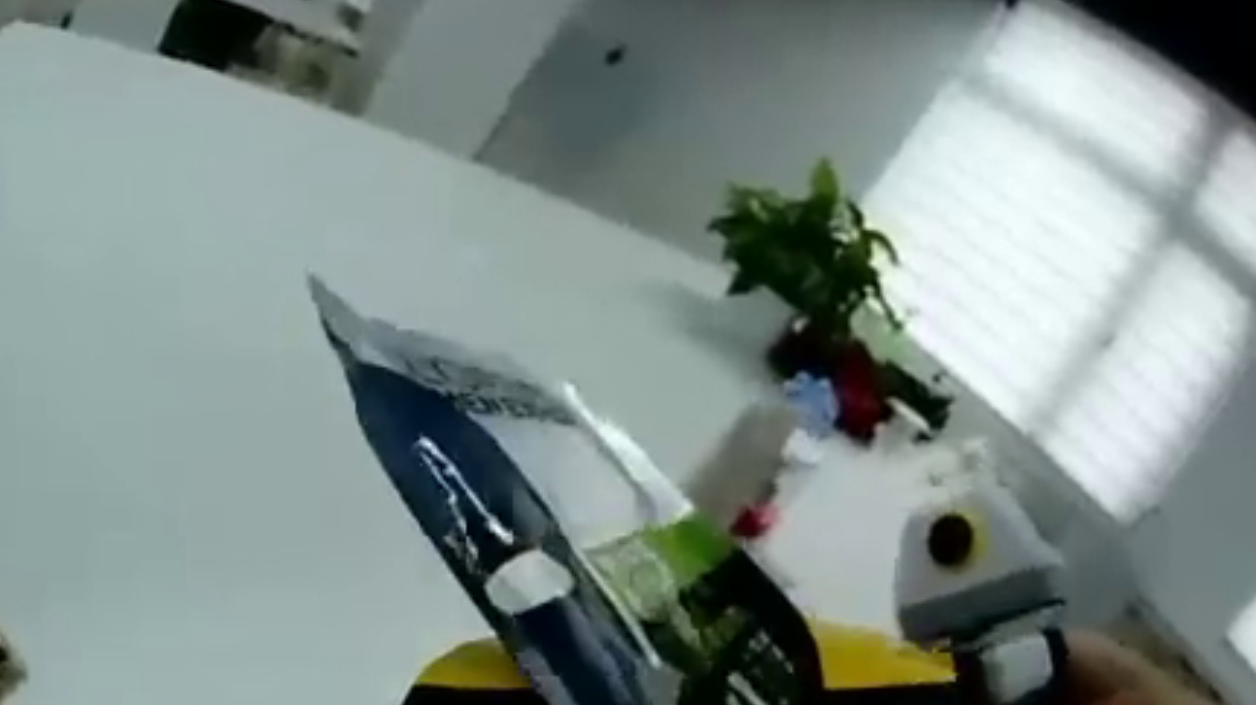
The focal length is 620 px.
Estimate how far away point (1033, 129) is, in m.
2.161
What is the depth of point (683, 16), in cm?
291.2
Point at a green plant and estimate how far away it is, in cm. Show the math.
Pixel: (811, 249)
Opposite edges: (788, 195), (833, 342)
Size in pixels = √((833 − 788)² + (342 − 195)²) = 154 px
Real size ≈ 29.1 cm
Depth = focal length × real size / size in pixels = 620 × 29.1 / 154 = 117.2 cm
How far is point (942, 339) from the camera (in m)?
2.317
